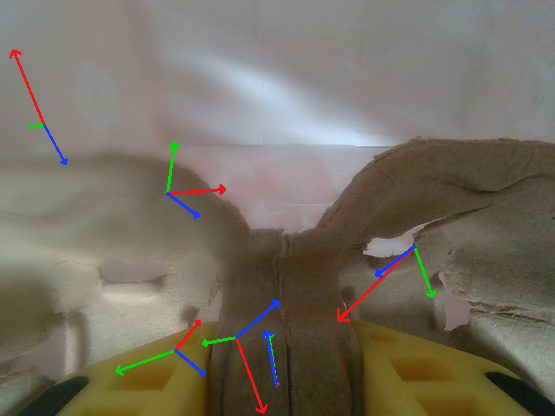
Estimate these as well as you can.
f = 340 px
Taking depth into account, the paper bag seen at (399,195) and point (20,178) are 3.5 in apart.
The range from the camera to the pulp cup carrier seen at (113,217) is 3.2 in.
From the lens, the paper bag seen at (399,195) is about 3.4 in away.
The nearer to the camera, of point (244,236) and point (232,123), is point (244,236).
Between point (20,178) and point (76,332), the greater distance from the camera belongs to point (76,332).
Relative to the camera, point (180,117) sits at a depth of 12.3 in.
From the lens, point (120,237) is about 3.5 in away.
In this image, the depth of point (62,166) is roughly 2.9 in.
